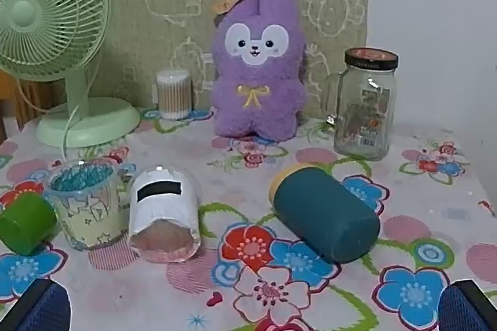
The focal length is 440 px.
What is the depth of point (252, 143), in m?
0.639
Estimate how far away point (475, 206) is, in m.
0.491
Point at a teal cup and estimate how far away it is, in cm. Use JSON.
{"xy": [326, 214], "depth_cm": 40.2}
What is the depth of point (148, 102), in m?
0.767
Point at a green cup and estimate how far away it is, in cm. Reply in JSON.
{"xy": [25, 221], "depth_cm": 39.0}
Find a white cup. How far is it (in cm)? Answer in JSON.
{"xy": [165, 216], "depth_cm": 37.6}
